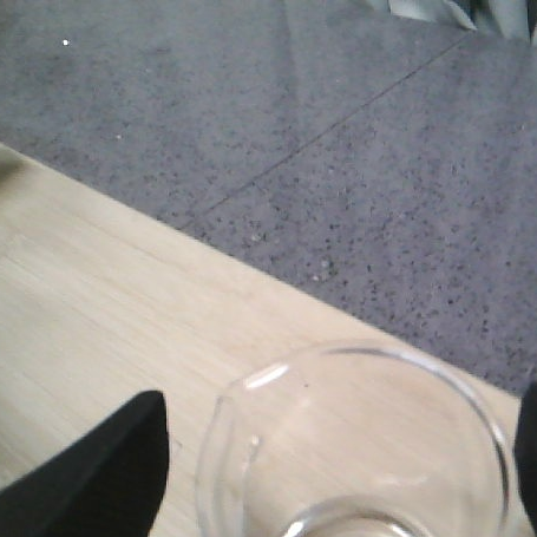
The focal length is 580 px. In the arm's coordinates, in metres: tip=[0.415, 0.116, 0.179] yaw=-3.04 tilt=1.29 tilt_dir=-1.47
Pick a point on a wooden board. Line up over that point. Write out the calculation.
Wooden board: at (98, 306)
Going straight down, the gripper lands at: (357, 533)
Gap right in the picture: about -0.087 m
Gap up in the picture: about 0.081 m
Picture right, in the arm's axes = (cos(yaw), sin(yaw)) = (cos(-3.04), sin(-3.04)) = (-0.995, -0.101)
Picture up, in the arm's axes = (-sin(yaw), cos(yaw)) = (0.101, -0.995)
Move = gap right * picture right + gap up * picture up = -0.087 * (-0.995, -0.101) + 0.081 * (0.101, -0.995) = (0.095, -0.072) m
Goal = tip + move = (0.415, 0.116) + (0.095, -0.072) = (0.510, 0.044) m
Length of the move = sqrt(0.095^2 + (-0.072)^2) = 0.119 m
Lined up already (within 0.02 m)? 0.119 >= 0.02, so no
